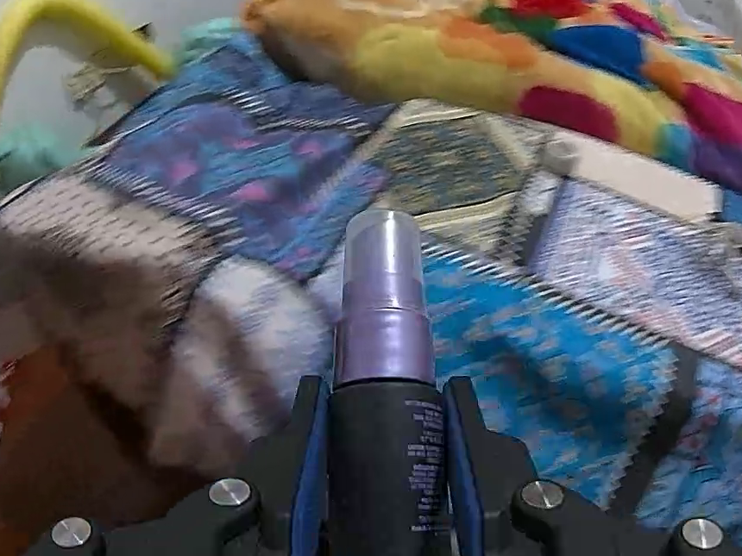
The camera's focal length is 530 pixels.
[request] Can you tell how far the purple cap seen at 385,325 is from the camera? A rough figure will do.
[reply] 4 inches, roughly.
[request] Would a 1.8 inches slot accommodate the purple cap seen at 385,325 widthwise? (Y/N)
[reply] Y
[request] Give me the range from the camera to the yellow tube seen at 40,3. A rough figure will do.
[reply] Around 32 inches.
